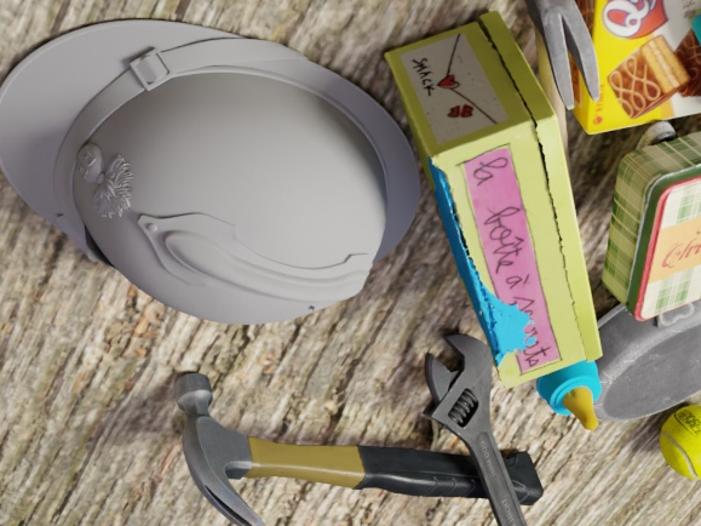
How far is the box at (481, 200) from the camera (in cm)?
71.8
